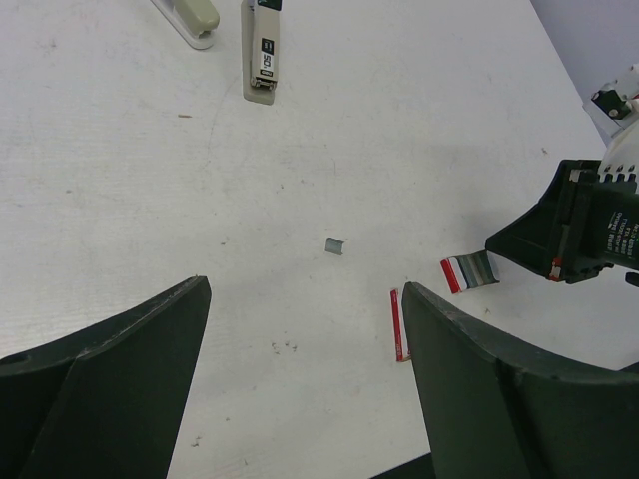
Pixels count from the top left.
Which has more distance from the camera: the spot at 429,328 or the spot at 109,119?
the spot at 109,119
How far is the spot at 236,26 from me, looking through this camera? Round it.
~17 in
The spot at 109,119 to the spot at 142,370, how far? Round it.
~12 in
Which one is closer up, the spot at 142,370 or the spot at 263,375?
the spot at 142,370
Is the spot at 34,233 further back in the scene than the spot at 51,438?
yes
